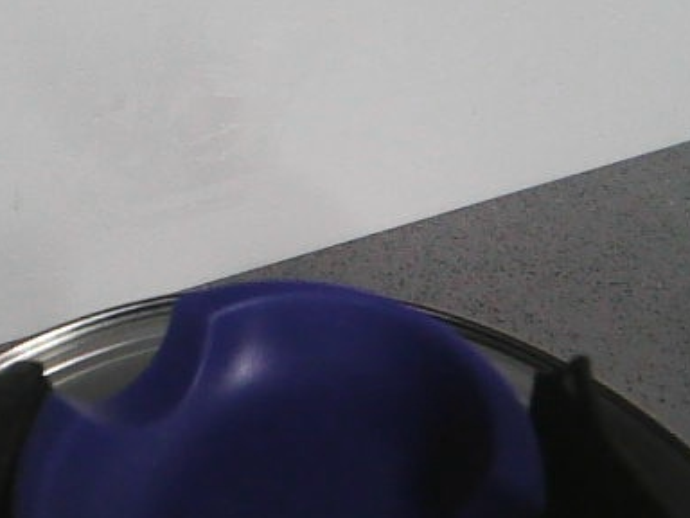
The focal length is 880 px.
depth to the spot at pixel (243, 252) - 0.438 metres
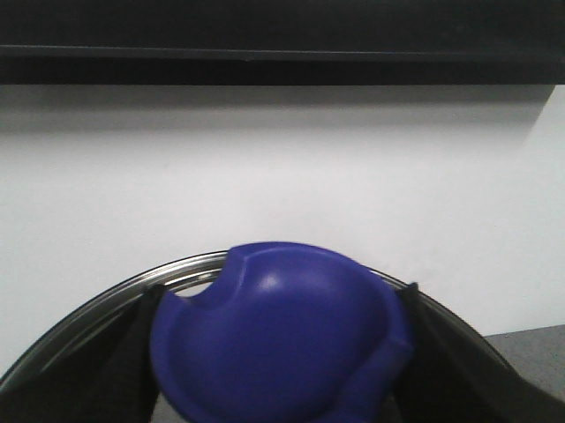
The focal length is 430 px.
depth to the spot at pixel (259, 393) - 0.097 metres
